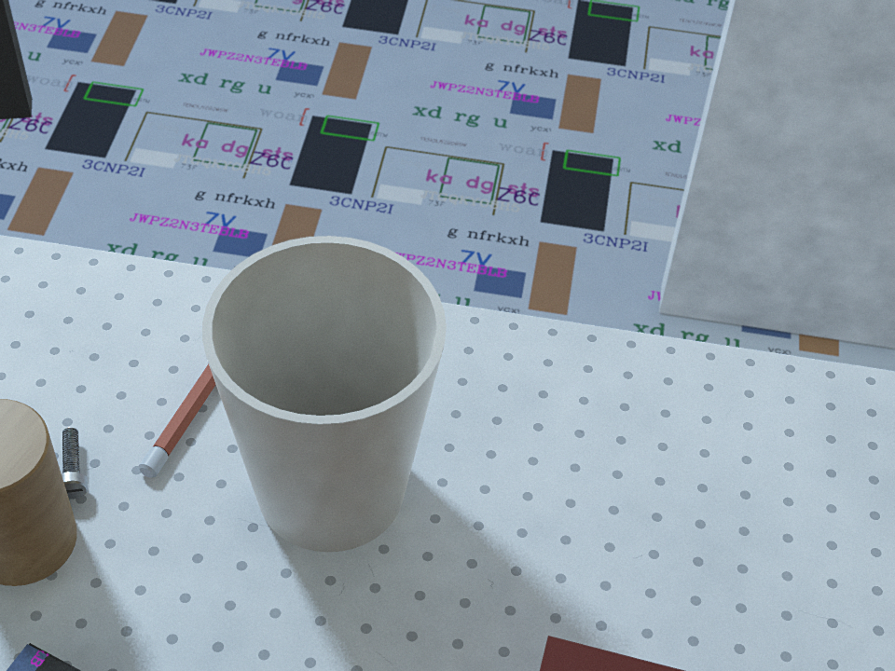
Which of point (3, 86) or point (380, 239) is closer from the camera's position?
point (3, 86)

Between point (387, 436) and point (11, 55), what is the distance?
0.513 ft

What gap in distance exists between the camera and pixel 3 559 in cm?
47.3

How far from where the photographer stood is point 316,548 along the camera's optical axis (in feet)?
1.64

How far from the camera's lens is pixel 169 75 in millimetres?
2048

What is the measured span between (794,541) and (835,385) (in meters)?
0.08

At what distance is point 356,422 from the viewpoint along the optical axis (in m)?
0.42

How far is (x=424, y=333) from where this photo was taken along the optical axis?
465 millimetres

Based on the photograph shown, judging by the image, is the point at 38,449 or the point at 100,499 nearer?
the point at 38,449

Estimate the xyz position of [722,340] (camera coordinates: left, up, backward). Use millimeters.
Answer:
(-341, -6, -1781)

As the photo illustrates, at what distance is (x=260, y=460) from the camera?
1.499 feet

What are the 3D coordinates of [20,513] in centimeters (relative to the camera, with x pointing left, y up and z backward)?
(13.6, -5.7, -45.7)

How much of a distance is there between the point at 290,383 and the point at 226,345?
5.0 centimetres

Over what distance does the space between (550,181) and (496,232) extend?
0.407 feet

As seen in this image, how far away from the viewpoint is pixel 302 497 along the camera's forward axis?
1.528ft

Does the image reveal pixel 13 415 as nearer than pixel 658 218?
Yes

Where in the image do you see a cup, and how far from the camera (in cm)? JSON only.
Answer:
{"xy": [325, 361], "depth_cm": 50.5}

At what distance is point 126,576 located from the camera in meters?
0.49
